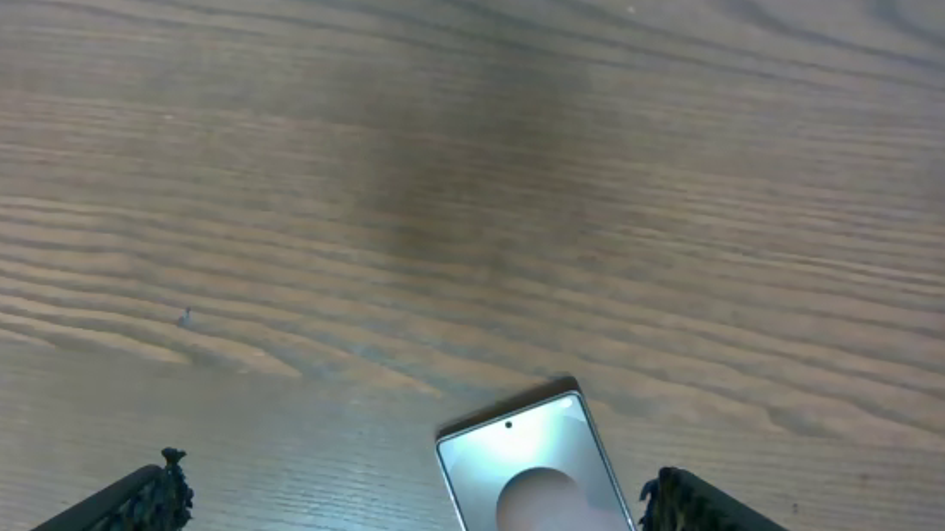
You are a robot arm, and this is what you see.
To face the phone at pixel (540, 504) head-on, the arm should shift in its camera frame down.
Horizontally, the phone at pixel (540, 504) is offset from the gripper to the right.
For the fingertips to be even with the phone at pixel (540, 504), the arm must advance 0.130 metres.
